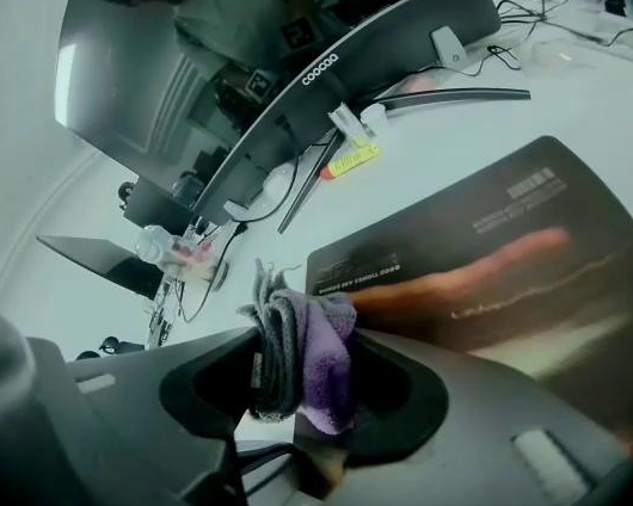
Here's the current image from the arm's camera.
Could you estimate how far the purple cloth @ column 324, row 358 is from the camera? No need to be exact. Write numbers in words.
seven centimetres
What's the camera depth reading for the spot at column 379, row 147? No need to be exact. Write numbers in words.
nineteen centimetres
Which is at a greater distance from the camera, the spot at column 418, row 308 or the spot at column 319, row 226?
the spot at column 319, row 226
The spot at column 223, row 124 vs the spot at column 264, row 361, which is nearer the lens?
the spot at column 264, row 361
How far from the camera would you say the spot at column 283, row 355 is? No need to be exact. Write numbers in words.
eight centimetres
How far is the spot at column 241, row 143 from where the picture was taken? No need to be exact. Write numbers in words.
nineteen centimetres
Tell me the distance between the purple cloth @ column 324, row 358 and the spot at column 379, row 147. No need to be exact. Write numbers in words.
twenty-two centimetres
